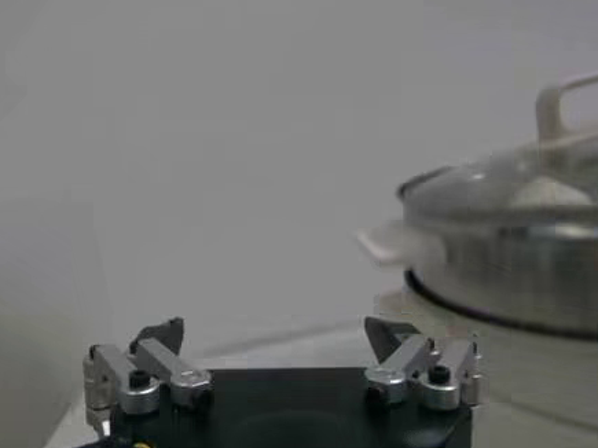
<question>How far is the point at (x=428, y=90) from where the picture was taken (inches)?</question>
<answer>25.1 inches.</answer>
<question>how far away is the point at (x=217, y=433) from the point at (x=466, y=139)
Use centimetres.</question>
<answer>60.5 centimetres.</answer>
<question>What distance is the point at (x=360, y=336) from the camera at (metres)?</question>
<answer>0.635 metres.</answer>
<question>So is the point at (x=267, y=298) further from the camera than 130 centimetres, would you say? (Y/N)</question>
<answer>N.</answer>
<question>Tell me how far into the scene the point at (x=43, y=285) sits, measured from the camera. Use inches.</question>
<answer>24.0 inches.</answer>
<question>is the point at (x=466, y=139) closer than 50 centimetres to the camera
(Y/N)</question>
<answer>N.</answer>
